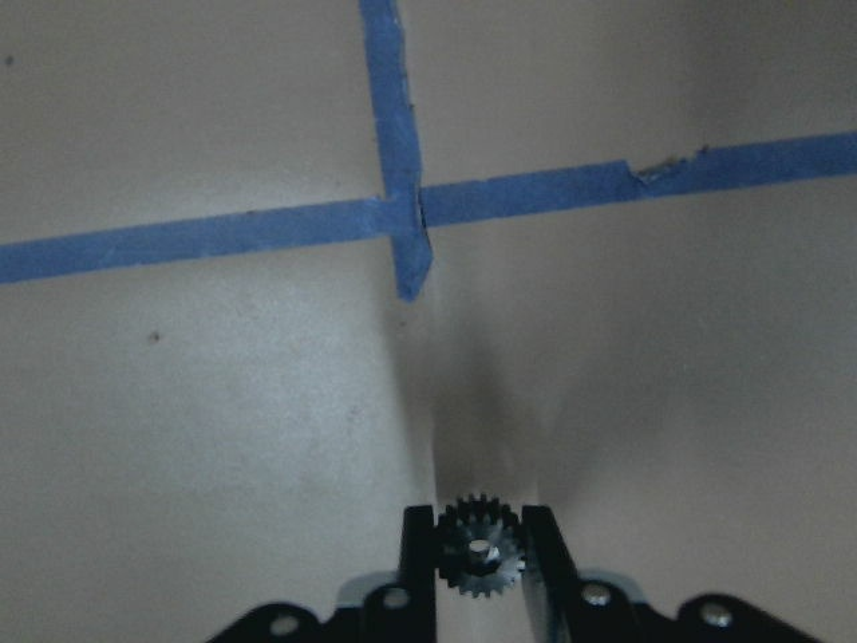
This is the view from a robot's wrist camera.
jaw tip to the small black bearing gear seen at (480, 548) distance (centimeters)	1.8
